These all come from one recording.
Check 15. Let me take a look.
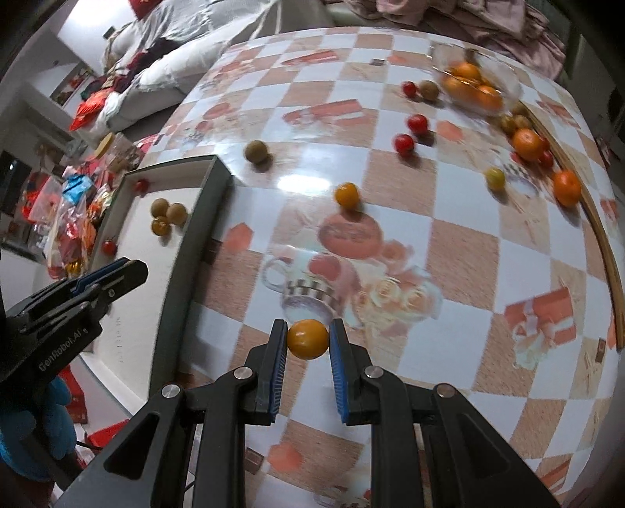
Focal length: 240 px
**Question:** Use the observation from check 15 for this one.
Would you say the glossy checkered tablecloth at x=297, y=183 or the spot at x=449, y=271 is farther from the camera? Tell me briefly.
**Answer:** That's the glossy checkered tablecloth at x=297, y=183.

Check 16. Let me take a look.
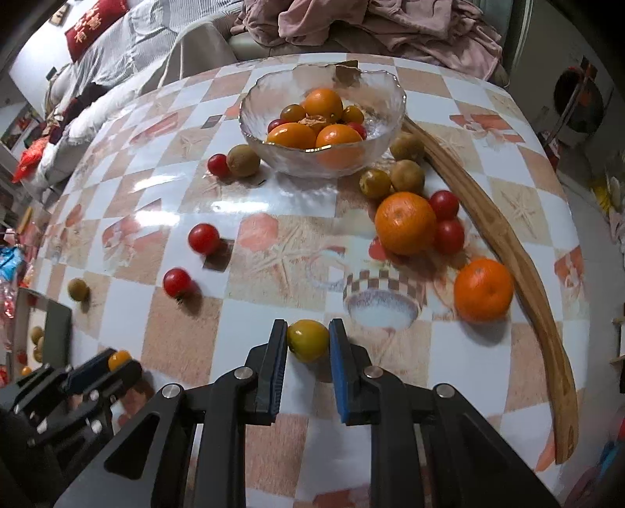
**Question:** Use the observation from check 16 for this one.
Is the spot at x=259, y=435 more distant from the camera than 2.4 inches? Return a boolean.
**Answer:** true

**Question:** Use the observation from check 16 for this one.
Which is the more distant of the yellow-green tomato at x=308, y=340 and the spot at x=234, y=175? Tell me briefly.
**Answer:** The spot at x=234, y=175, it's more distant.

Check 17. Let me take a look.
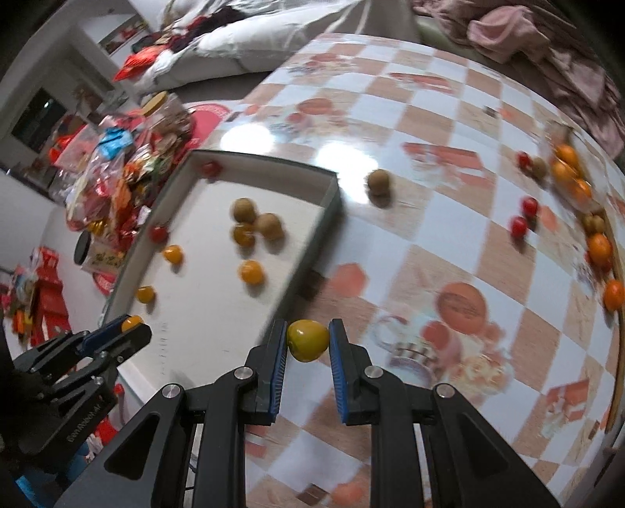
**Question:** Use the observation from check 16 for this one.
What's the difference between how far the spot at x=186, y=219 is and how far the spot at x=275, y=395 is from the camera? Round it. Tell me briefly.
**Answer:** Something like 4 inches.

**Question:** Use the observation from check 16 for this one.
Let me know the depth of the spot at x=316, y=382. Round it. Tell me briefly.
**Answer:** 5 inches or so.

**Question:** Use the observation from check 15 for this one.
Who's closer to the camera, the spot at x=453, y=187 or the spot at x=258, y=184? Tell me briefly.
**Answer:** The spot at x=453, y=187 is the nearer one.

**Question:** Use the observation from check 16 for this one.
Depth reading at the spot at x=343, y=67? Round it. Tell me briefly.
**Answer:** The spot at x=343, y=67 sits about 6 inches away.

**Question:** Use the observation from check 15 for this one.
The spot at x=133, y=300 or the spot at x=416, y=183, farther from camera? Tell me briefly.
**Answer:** The spot at x=133, y=300 is the farther one.

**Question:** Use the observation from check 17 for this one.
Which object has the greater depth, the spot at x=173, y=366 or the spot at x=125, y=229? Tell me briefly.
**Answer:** The spot at x=125, y=229, I'd say.

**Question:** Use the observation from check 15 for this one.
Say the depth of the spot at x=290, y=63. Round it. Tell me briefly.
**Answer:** 12 inches from the camera.

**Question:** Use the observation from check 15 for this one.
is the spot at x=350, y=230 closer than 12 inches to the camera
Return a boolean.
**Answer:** true

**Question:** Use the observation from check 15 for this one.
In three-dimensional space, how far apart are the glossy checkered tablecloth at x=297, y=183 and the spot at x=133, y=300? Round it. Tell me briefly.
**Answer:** Roughly 9 inches in a straight line.

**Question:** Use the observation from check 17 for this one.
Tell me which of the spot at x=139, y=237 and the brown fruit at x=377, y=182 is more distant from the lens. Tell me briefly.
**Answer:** I'd go with the spot at x=139, y=237.

